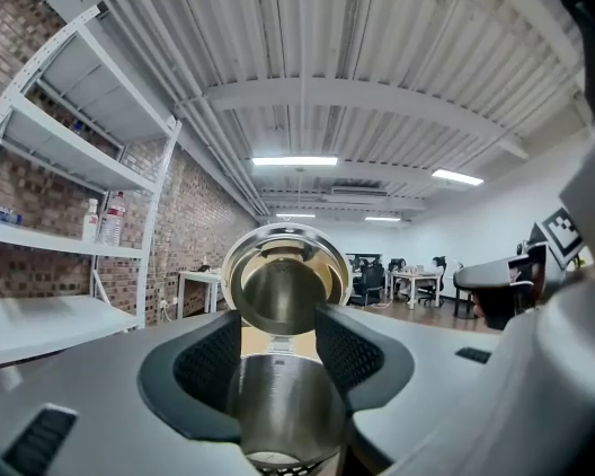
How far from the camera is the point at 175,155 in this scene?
5.157ft

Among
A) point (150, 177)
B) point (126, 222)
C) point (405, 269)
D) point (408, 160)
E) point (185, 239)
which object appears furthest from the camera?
point (405, 269)

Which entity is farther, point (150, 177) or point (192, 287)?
point (192, 287)

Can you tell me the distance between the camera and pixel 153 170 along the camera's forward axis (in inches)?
51.25

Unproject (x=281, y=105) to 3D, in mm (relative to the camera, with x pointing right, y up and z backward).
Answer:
(-168, 1652, -1772)

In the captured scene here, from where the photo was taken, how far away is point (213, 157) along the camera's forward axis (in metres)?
2.377

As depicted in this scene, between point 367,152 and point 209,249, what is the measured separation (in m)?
3.176

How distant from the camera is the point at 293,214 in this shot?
461.1cm

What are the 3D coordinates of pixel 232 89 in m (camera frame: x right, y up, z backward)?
(-0.655, 1.585, -1.357)

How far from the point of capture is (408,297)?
382.6cm

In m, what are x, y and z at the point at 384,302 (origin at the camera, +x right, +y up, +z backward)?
(2.093, -1.550, -3.804)

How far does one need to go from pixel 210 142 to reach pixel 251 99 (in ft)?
2.870

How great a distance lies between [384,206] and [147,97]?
5.159 m

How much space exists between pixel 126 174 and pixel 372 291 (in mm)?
3066

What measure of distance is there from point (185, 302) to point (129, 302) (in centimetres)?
91.4

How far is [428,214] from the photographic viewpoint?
167.17 inches

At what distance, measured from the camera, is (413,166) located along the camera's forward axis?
2.901 meters

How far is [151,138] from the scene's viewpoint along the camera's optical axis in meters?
0.843

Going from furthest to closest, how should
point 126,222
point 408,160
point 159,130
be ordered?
point 408,160, point 126,222, point 159,130

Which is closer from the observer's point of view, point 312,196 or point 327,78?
point 327,78

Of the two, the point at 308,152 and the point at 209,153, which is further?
the point at 308,152

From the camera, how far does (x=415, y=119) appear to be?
1.782 metres

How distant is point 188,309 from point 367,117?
361.1 cm
